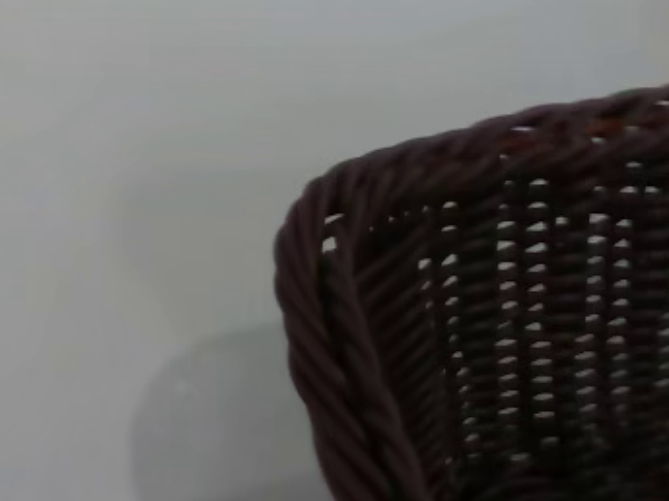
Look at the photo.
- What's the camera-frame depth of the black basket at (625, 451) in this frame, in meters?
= 0.351
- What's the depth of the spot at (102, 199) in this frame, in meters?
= 0.393
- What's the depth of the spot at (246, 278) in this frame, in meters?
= 0.375
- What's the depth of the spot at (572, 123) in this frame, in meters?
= 0.313
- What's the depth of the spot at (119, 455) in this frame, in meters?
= 0.336
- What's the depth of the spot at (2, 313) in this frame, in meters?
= 0.363
